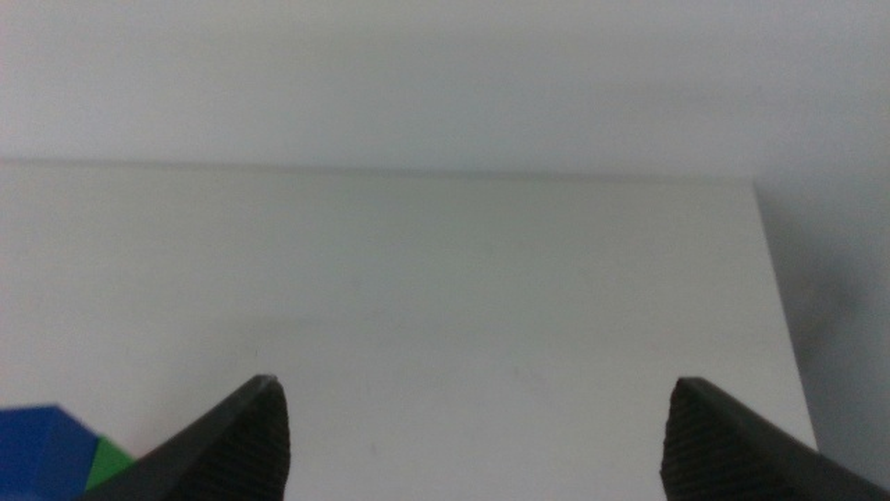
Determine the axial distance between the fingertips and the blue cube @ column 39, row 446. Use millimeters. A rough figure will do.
210mm
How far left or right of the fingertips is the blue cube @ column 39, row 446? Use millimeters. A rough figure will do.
left: 248mm
